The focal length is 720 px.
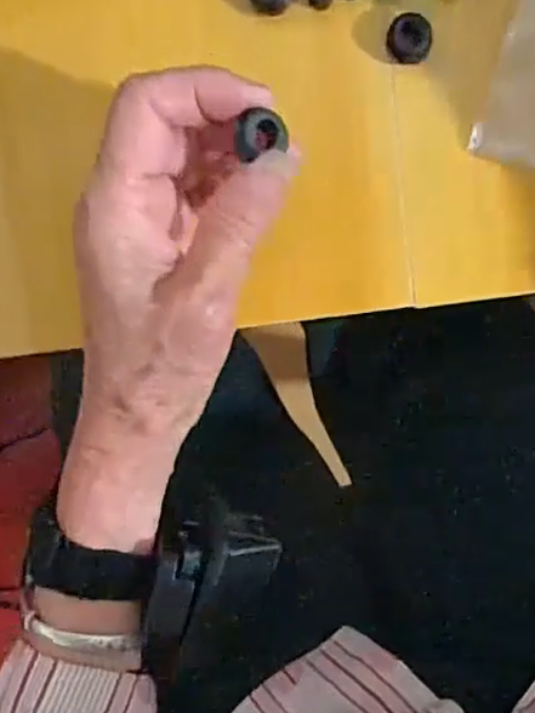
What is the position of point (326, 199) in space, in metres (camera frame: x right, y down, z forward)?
(0.026, -0.064, 0.310)

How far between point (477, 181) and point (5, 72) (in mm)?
199

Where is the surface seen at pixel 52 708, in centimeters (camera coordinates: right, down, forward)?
(-7.8, 12.8, 25.3)

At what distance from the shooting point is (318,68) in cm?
30.7

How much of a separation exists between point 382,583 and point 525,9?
0.29 metres

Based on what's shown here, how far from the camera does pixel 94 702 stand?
261mm

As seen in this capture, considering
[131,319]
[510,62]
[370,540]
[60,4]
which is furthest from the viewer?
[370,540]

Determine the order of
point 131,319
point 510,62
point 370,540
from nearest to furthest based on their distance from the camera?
point 131,319, point 510,62, point 370,540

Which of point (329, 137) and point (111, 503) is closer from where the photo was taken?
point (111, 503)

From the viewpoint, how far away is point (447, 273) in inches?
12.12

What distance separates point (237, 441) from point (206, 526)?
0.05 m

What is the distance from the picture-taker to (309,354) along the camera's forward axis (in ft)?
1.37

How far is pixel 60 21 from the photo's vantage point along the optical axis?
0.32m

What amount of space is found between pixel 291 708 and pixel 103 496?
16.1cm

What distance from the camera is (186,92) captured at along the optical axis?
23.8 centimetres

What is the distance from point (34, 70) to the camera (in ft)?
1.06

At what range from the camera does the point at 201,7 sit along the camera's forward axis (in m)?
0.31

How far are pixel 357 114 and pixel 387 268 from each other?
0.205 ft

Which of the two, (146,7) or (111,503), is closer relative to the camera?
(111,503)

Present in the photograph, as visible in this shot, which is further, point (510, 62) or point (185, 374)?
point (510, 62)

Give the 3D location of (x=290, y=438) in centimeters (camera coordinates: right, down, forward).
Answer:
(1.4, 4.7, 40.5)

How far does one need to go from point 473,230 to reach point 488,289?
25mm

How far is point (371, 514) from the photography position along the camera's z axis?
16.17 inches
